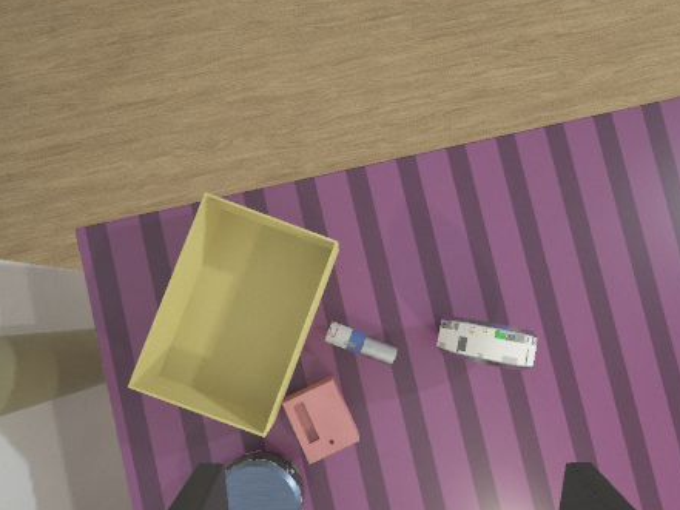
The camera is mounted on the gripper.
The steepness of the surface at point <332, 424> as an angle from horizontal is 0°.
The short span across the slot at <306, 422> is 11 mm.
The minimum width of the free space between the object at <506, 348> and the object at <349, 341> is 38 mm.
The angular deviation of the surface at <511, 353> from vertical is 79°.
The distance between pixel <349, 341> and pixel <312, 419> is 81 mm.
